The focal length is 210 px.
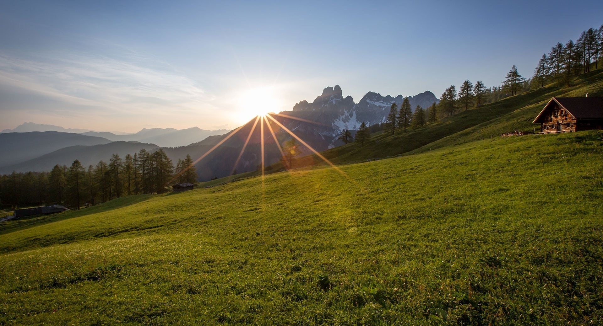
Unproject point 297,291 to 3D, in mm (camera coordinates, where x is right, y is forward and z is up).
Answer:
(-194, 9781, -5888)

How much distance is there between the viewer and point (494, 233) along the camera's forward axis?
1180 cm

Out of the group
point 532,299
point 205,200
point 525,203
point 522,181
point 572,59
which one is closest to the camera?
point 532,299

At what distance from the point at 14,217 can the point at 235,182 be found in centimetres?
6971

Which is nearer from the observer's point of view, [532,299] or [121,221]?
[532,299]

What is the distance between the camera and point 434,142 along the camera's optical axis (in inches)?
2532

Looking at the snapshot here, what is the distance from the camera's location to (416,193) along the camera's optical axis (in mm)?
20750

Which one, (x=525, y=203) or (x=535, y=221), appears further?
(x=525, y=203)

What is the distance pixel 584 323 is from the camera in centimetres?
622

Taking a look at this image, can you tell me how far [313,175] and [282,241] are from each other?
1018 inches

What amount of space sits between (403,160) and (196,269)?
35195 mm

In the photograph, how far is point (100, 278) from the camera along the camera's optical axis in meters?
12.0

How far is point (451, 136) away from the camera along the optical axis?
63.9m

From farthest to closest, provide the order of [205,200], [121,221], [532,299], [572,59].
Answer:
1. [572,59]
2. [205,200]
3. [121,221]
4. [532,299]

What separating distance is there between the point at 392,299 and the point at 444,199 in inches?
504

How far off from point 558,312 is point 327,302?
7356mm

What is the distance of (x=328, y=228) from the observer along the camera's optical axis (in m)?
17.3

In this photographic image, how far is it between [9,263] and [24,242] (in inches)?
662

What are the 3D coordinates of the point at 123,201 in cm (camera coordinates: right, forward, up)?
(-4640, 5575, -1009)

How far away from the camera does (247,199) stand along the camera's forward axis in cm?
3288

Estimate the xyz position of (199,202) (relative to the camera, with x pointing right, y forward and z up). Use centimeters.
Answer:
(-1736, 3647, -671)

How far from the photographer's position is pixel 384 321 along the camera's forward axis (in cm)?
732

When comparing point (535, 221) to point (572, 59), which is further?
point (572, 59)
